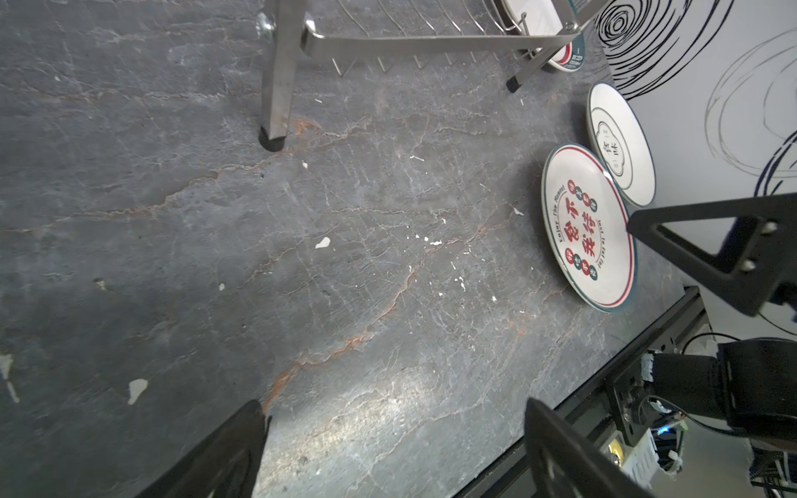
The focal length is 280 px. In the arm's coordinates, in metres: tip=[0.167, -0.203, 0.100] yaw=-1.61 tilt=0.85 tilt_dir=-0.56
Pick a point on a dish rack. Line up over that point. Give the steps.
Dish rack: pixel (427, 26)
Where the gripper would land: (316, 375)
Offset right in the picture ~ 0.099 m
Offset up in the picture ~ 0.320 m
Picture right, in the arm's axes = (cos(yaw), sin(yaw)) = (cos(-1.61), sin(-1.61)) = (-0.039, -0.999)
Picture up, in the arm's axes = (-sin(yaw), cos(yaw)) = (0.999, -0.039)
Move = offset right * picture right + offset up * picture up = 0.099 * (-0.039, -0.999) + 0.320 * (0.999, -0.039) = (0.316, -0.111) m
Goal = tip + move = (0.167, -0.203) + (0.316, -0.111) = (0.483, -0.314) m
Length of the move = sqrt(0.316**2 + (-0.111)**2) = 0.335 m
Already lined up (within 0.02 m)? 0.335 >= 0.02, so no
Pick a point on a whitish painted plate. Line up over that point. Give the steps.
Whitish painted plate: pixel (585, 215)
Where the gripper would land: (316, 375)
Offset right in the picture ~ 0.347 m
Offset up in the picture ~ 0.163 m
Picture right, in the arm's axes = (cos(yaw), sin(yaw)) = (cos(-1.61), sin(-1.61)) = (-0.039, -0.999)
Picture up, in the arm's axes = (-sin(yaw), cos(yaw)) = (0.999, -0.039)
Move = offset right * picture right + offset up * picture up = 0.347 * (-0.039, -0.999) + 0.163 * (0.999, -0.039) = (0.149, -0.353) m
Goal = tip + move = (0.167, -0.203) + (0.149, -0.353) = (0.316, -0.556) m
Length of the move = sqrt(0.149**2 + (-0.353)**2) = 0.383 m
Already lined up (within 0.02 m)? 0.383 >= 0.02, so no
